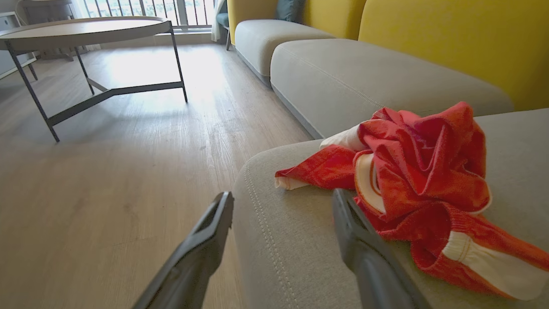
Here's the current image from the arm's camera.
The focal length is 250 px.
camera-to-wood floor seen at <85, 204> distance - 856 mm.
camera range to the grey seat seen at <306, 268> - 262 mm.
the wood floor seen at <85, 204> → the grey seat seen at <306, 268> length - 903 mm.
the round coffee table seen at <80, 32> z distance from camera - 1005 mm.
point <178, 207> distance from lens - 837 mm.
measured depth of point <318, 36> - 1625 mm.
